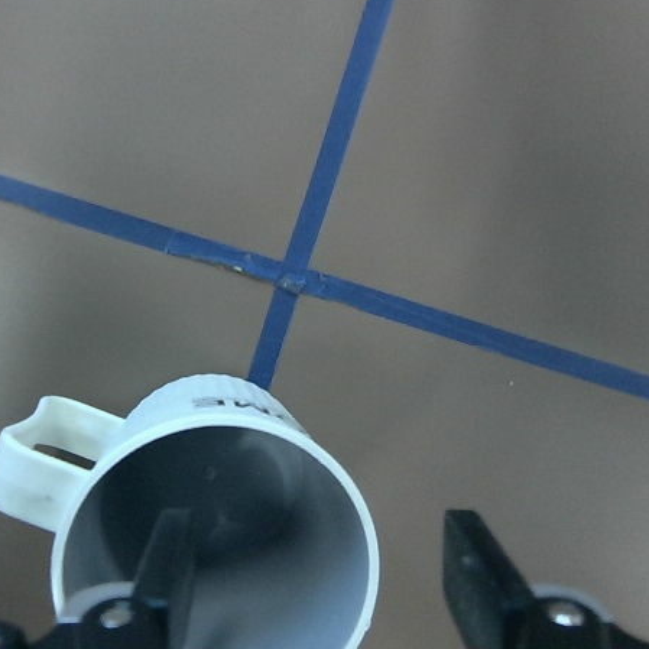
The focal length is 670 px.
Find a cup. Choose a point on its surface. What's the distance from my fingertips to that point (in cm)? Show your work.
Where the fingertips would meet: pixel (315, 544), depth ≈ 16.0 cm
Cup: pixel (210, 447), depth ≈ 26.9 cm
Forward = object depth - fingertip depth = 26.9 - 16.0 = 10.9 cm
Right of the fingertips ≈ -3.5 cm
Down from the fingertips ≈ 0.1 cm
Total distance = sqrt(forward^2 + right^2 + down^2) = sqrt(10.9^2 + (-3.5)^2 + 0.1^2) = 11.4 cm
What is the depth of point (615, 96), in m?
0.295
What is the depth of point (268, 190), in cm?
27.9
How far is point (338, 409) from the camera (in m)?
0.286
